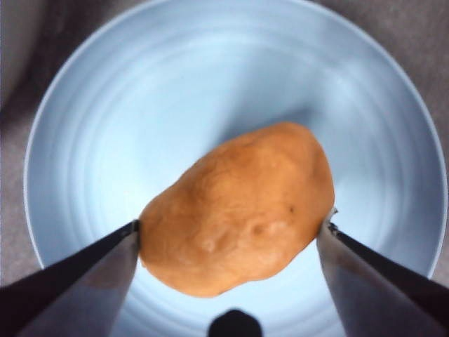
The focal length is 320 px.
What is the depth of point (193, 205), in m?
0.110
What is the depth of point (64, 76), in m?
0.147
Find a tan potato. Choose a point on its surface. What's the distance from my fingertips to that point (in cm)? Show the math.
Where the fingertips would meet: pixel (229, 228), depth ≈ 13.4 cm
Tan potato: pixel (225, 228), depth ≈ 10.4 cm
Ahead = object depth - fingertip depth = 10.4 - 13.4 = -3.0 cm
Right of the fingertips ≈ -0.1 cm
Down from the fingertips ≈ -0.6 cm
Straight-line distance = sqrt(ahead^2 + right^2 + down^2) = sqrt((-3.0)^2 + (-0.1)^2 + (-0.6)^2) = 3.1 cm
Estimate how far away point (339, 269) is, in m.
0.112
